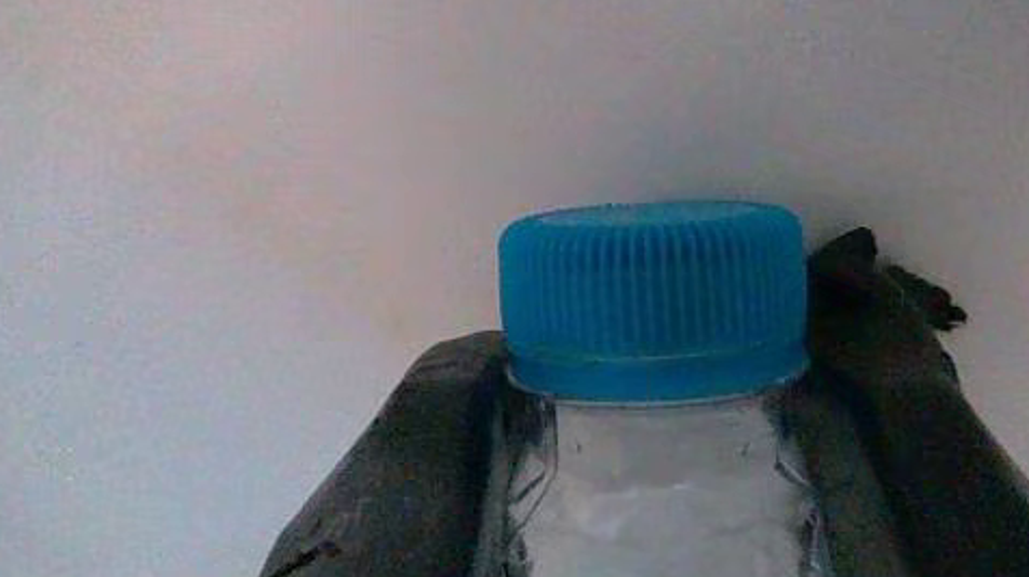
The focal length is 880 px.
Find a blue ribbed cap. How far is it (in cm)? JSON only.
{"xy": [653, 301], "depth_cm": 7.5}
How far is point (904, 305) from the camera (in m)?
0.091
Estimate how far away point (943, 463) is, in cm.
6.6
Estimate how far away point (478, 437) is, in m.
0.074
